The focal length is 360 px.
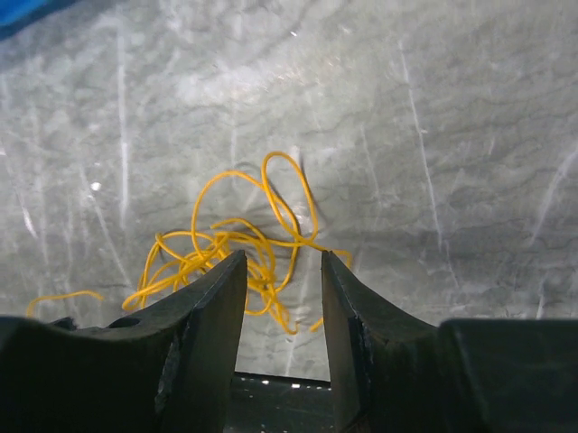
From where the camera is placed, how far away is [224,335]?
103 mm

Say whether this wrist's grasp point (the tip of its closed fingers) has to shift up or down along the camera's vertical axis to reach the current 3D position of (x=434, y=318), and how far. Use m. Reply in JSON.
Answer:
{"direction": "down", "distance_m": 0.031}

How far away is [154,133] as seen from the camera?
0.199 metres

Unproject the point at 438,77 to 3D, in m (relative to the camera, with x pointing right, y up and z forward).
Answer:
(0.056, 0.054, 0.139)

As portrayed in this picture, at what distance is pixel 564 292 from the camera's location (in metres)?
0.144

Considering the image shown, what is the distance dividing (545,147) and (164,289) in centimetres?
21.8

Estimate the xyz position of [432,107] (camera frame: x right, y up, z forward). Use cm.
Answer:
(5.5, 4.3, 14.3)

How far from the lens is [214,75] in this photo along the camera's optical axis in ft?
0.573

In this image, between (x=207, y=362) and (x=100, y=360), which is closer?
(x=100, y=360)

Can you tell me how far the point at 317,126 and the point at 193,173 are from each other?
7.7 centimetres

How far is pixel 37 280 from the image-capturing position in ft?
0.941

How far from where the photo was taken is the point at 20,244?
28.2 cm

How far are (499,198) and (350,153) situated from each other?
64mm

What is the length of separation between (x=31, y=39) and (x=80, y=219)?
0.378 ft

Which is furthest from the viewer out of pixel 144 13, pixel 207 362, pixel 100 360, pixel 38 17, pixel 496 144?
pixel 38 17

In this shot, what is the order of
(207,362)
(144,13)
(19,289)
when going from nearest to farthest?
(207,362), (144,13), (19,289)

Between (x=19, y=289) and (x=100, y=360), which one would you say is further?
(x=19, y=289)

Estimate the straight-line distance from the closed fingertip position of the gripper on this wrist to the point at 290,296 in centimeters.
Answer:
5.4

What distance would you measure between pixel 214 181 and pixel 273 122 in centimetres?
4.8

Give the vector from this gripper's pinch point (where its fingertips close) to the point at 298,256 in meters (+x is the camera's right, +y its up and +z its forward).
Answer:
(0.006, -0.003, 0.037)

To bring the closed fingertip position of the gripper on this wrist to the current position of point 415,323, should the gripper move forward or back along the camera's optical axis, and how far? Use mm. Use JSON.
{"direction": "back", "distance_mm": 74}

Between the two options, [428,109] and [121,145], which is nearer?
[428,109]

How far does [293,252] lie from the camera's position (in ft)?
0.607

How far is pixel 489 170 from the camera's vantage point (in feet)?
0.464

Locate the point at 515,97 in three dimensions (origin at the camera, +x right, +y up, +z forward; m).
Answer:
(0.082, 0.044, 0.131)

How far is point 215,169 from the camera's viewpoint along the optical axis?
190mm

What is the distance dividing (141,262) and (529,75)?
23.1 cm
